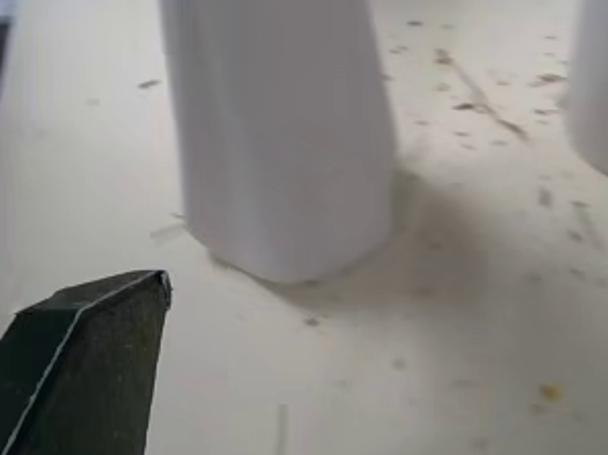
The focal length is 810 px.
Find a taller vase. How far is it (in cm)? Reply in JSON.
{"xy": [267, 35], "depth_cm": 19.1}
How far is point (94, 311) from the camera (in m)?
0.079
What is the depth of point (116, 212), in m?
0.292
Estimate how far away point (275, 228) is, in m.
0.231
